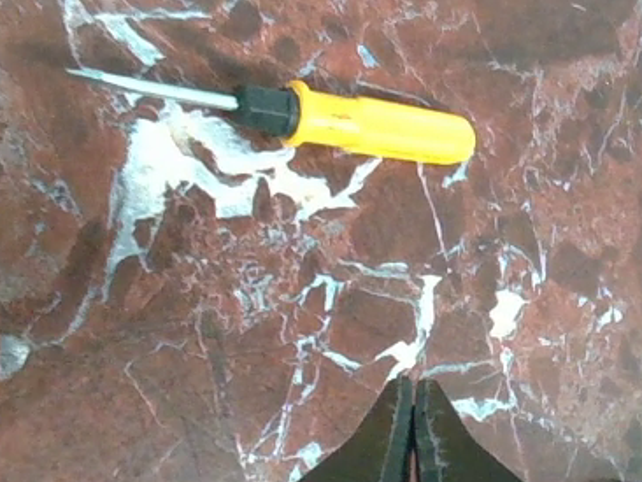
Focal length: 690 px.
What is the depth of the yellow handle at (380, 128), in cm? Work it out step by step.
Actual span ~ 1.6 cm
Endpoints: (377, 155), (384, 103)
Span in pixels = sqrt((384 - 377)**2 + (155 - 103)**2) = 52 px
Depth = focal length * actual span / span in pixels = 690 * 1.6 / 52 = 21.2 cm
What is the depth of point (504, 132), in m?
0.268
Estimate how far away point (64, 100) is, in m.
0.172
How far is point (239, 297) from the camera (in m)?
0.199
